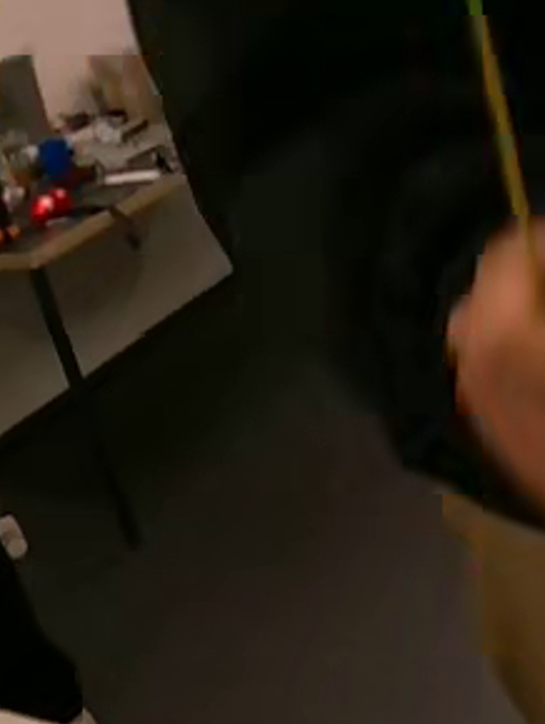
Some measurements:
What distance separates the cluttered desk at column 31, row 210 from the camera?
About 222.3 centimeters.
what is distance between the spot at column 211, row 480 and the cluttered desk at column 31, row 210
Estimated: 76.9 centimeters.
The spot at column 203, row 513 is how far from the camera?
Its depth is about 232.6 centimeters.
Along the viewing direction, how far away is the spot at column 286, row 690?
Close to 170.2 centimeters.
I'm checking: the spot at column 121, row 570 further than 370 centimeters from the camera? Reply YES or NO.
NO.
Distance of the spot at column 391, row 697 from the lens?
Close to 162.4 centimeters.
